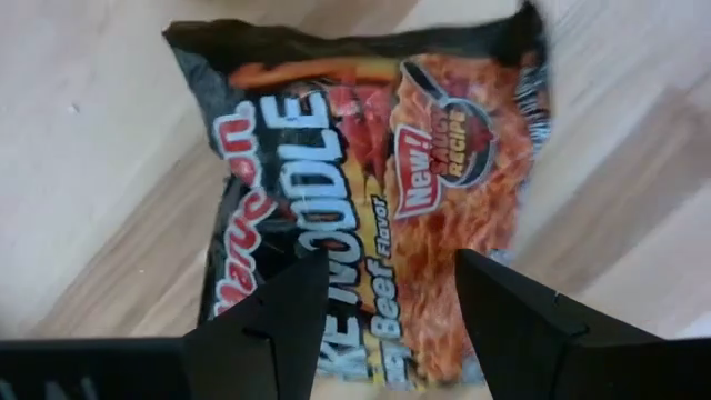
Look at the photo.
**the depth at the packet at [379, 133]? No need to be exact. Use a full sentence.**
The estimated depth of the packet at [379, 133] from the camera is 98 mm.

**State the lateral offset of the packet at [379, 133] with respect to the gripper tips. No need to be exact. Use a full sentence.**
The off-center distance of the packet at [379, 133] from the gripper centerline is 5 mm to the left.

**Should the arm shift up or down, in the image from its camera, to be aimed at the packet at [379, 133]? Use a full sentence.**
In image space, the end effector points at the packet at [379, 133] after moving up.

